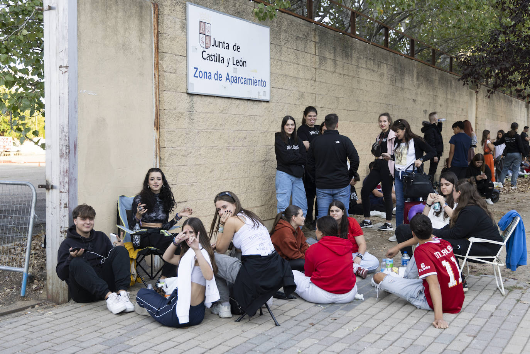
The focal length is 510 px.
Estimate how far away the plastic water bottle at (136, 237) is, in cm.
554.3
